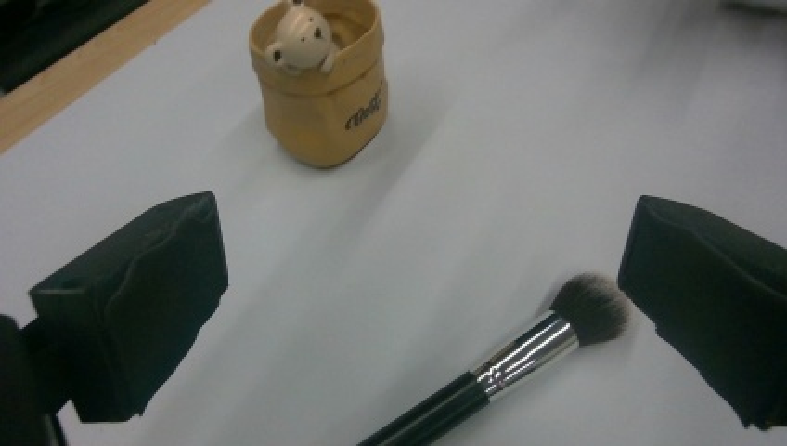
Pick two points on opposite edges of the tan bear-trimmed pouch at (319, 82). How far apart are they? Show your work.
Real span ≈ 7.5 cm
Edge pixels: (261, 87), (385, 78)
Span in pixels = √((385 - 261)² + (87 - 78)²) = 124 px
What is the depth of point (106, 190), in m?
0.274
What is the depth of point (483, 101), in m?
0.297
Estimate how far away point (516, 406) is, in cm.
19.0
